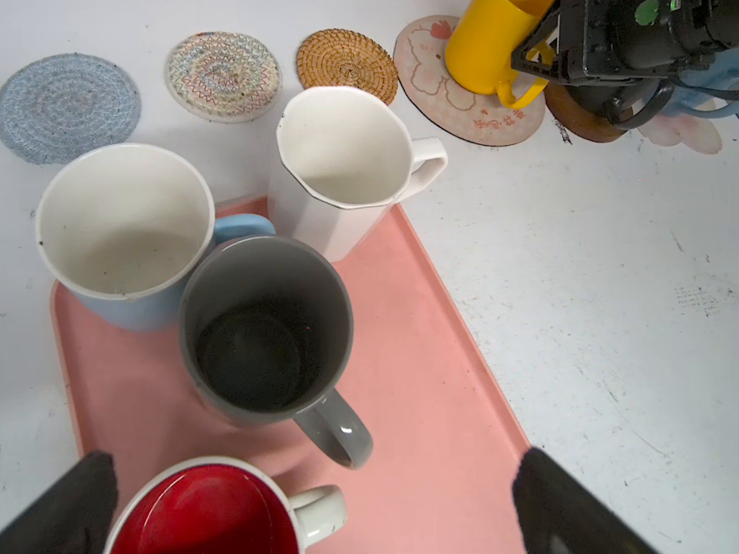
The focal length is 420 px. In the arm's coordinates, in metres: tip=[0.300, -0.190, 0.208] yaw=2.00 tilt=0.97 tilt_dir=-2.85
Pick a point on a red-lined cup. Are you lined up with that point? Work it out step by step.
Red-lined cup: pixel (209, 538)
Spot straight below the gripper: (256, 472)
Error right in the image ≈ -0.018 m
Error up in the image ≈ -0.031 m
Image right, in the arm's axes = (cos(yaw), sin(yaw)) = (cos(2.00), sin(2.00)) = (-0.416, 0.909)
Image up, in the arm's axes = (-sin(yaw), cos(yaw)) = (-0.909, -0.416)
Move = error right × image right + error up × image up = -0.018 × (-0.416, 0.909) + (-0.031) × (-0.909, -0.416) = (0.036, -0.003) m
New position = tip + move = (0.300, -0.190) + (0.036, -0.003) = (0.336, -0.193) m
Length of the move = √(0.036² + (-0.003)²) = 0.036 m
Lined up (within 0.02 m)? 0.036 ≥ 0.02, so no
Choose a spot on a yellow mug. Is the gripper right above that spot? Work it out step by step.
Yellow mug: pixel (494, 20)
Spot straight below the gripper: (256, 472)
Error right in the image ≈ 0.198 m
Error up in the image ≈ 0.338 m
Image right, in the arm's axes = (cos(yaw), sin(yaw)) = (cos(2.00), sin(2.00)) = (-0.416, 0.909)
Image up, in the arm's axes = (-sin(yaw), cos(yaw)) = (-0.909, -0.416)
Move = error right × image right + error up × image up = 0.198 × (-0.416, 0.909) + 0.338 × (-0.909, -0.416) = (-0.390, 0.039) m
New position = tip + move = (0.300, -0.190) + (-0.390, 0.039) = (-0.090, -0.151) m
Length of the move = √((-0.390)² + 0.039²) = 0.392 m
Lined up (within 0.02 m)? 0.392 ≥ 0.02, so no
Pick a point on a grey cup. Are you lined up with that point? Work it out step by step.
Grey cup: pixel (287, 302)
Spot straight below the gripper: (256, 472)
Error right in the image ≈ 0.019 m
Error up in the image ≈ 0.089 m
Image right, in the arm's axes = (cos(yaw), sin(yaw)) = (cos(2.00), sin(2.00)) = (-0.416, 0.909)
Image up, in the arm's axes = (-sin(yaw), cos(yaw)) = (-0.909, -0.416)
Move = error right × image right + error up × image up = 0.019 × (-0.416, 0.909) + 0.089 × (-0.909, -0.416) = (-0.089, -0.020) m
New position = tip + move = (0.300, -0.190) + (-0.089, -0.020) = (0.211, -0.210) m
Length of the move = √((-0.089)² + (-0.020)²) = 0.091 m
Lined up (within 0.02 m)? 0.091 ≥ 0.02, so no
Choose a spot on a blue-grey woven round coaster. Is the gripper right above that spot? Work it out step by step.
Blue-grey woven round coaster: pixel (69, 103)
Spot straight below the gripper: (256, 472)
Error right in the image ≈ -0.160 m
Error up in the image ≈ 0.250 m
Image right, in the arm's axes = (cos(yaw), sin(yaw)) = (cos(2.00), sin(2.00)) = (-0.416, 0.909)
Image up, in the arm's axes = (-sin(yaw), cos(yaw)) = (-0.909, -0.416)
Move = error right × image right + error up × image up = -0.160 × (-0.416, 0.909) + 0.250 × (-0.909, -0.416) = (-0.161, -0.249) m
New position = tip + move = (0.300, -0.190) + (-0.161, -0.249) = (0.139, -0.439) m
Length of the move = √((-0.161)² + (-0.249)²) = 0.297 m
Lined up (within 0.02 m)? 0.297 ≥ 0.02, so no
